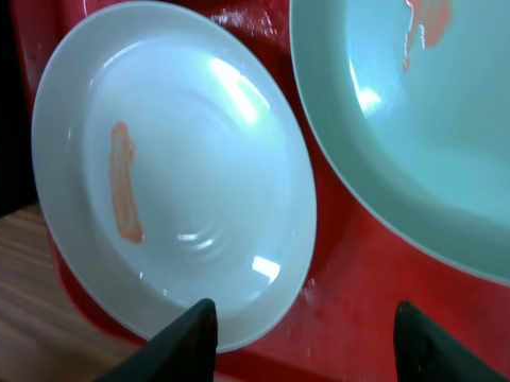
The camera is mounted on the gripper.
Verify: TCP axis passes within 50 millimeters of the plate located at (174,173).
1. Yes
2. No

2

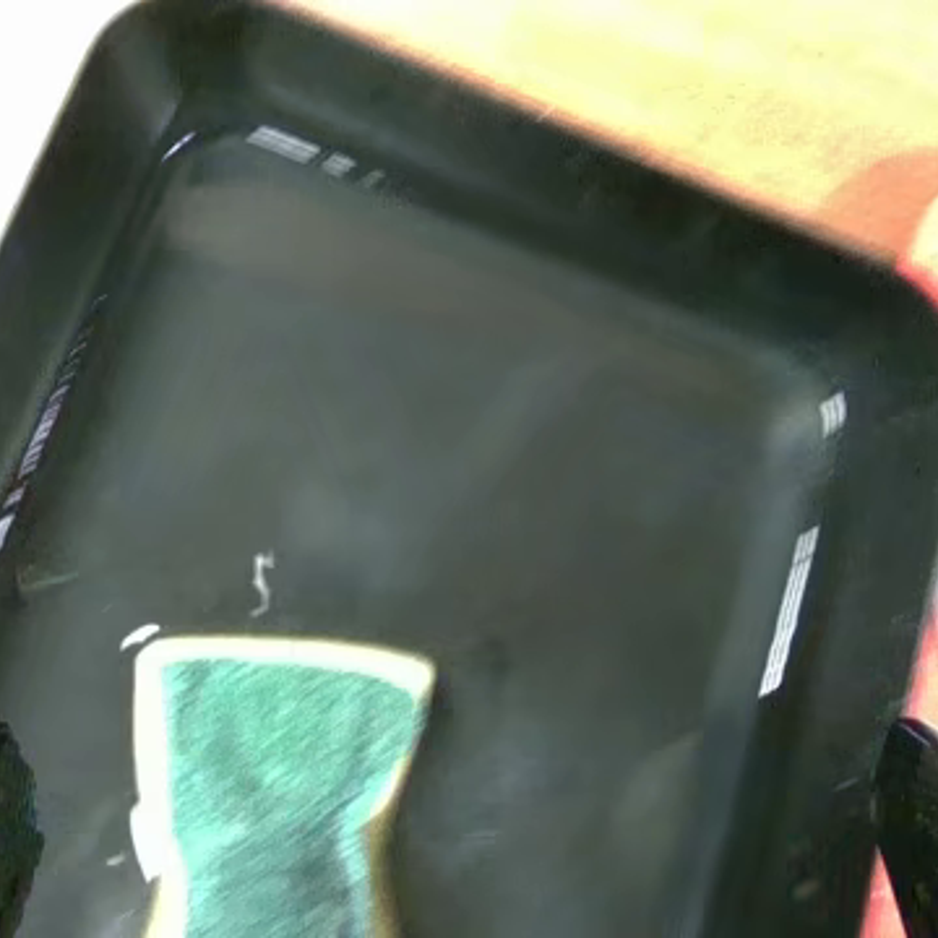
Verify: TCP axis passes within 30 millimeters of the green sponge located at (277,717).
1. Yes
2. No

2

